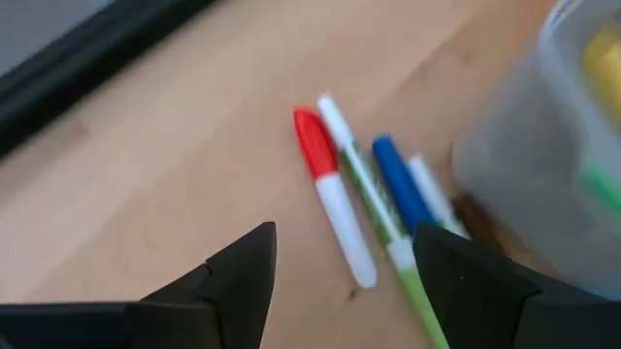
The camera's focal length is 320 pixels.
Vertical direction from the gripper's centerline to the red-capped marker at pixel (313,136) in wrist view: up
